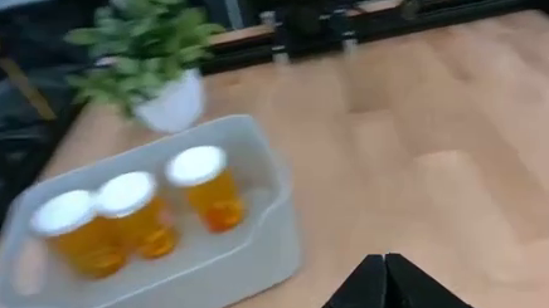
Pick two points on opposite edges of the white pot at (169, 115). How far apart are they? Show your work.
Physical size ≈ 8.0 cm
Edge pixels: (148, 126), (201, 88)
Size in the image = √((201 - 148)² + (126 - 88)²) = 65 px
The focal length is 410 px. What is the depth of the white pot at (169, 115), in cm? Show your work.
Depth = focal length × physical size / size in the image = 410 × 8.0 / 65 = 50.5 cm
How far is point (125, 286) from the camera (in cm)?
33.2
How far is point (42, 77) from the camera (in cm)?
251.7
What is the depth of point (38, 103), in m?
2.444
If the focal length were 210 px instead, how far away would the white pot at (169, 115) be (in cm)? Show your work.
Depth = focal length × physical size / size in the image = 210 × 8.0 / 65 = 25.8 cm
